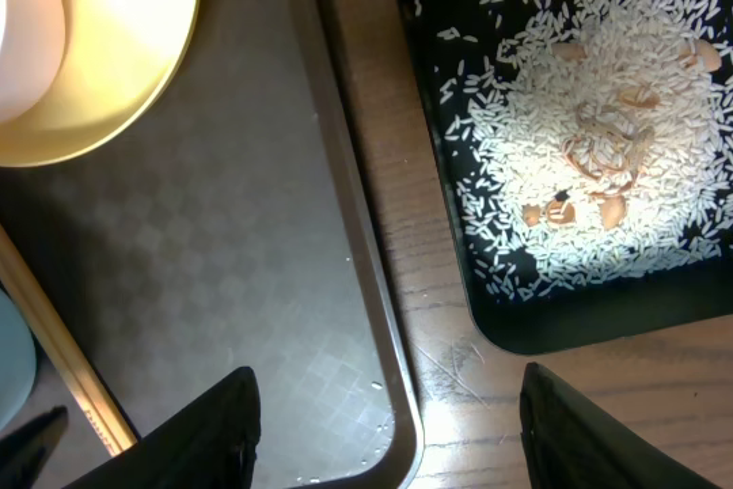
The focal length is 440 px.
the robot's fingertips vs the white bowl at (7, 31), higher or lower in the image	Lower
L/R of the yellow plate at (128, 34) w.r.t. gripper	Left
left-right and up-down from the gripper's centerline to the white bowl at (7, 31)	Left 6in, up 3in
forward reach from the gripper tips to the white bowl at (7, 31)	4in
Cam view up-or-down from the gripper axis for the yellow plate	Up
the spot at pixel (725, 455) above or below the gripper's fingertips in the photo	Below
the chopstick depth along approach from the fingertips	4in
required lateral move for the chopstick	Left
